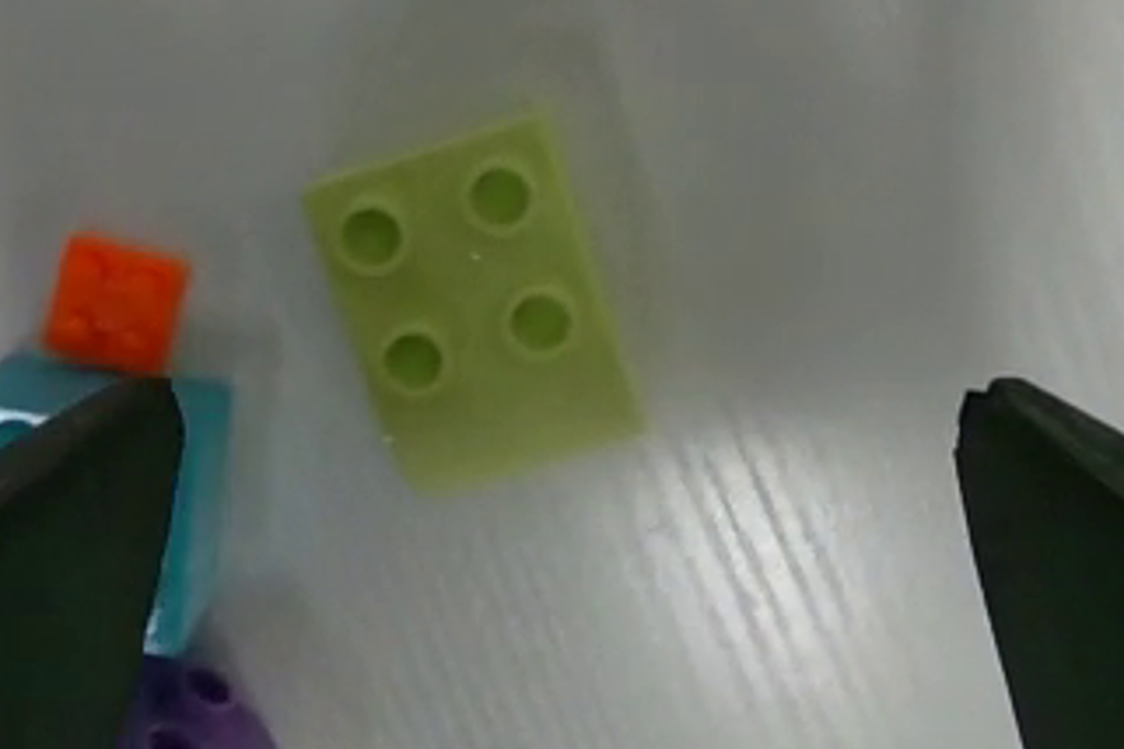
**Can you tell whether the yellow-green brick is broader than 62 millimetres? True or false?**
False

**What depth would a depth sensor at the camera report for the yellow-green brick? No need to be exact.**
167 millimetres

